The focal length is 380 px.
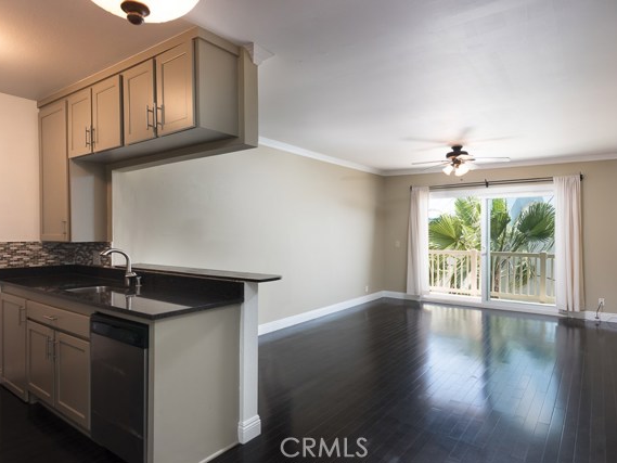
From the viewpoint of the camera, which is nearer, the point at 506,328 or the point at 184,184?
the point at 184,184

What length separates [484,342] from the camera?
467 cm

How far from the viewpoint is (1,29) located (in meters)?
2.18

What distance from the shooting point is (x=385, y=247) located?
774cm

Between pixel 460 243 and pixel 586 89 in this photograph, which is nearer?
pixel 586 89

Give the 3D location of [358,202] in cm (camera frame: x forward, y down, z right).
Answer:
(690, -53, 90)

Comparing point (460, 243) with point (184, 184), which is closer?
point (184, 184)

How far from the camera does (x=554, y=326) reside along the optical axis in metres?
5.45

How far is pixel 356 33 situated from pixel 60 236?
2.86m

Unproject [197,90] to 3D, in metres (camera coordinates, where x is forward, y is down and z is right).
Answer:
(2.22, -0.82, -0.65)

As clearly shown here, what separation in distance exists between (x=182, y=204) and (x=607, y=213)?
6.03 m

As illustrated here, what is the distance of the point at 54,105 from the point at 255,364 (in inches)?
109

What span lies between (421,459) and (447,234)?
570cm

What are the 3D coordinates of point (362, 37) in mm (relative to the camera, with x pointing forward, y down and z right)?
(2324, -1179, 328)

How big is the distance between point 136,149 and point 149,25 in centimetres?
90

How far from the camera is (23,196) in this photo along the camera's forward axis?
132 inches

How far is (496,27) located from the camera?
2.20m

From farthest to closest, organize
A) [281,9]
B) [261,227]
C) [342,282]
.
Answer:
1. [342,282]
2. [261,227]
3. [281,9]

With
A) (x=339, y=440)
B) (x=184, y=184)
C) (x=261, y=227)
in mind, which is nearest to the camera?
(x=339, y=440)

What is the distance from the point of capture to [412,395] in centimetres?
315

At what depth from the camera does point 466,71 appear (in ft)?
9.16

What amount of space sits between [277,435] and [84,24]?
8.99 feet

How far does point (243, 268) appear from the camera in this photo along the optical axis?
4.64 meters
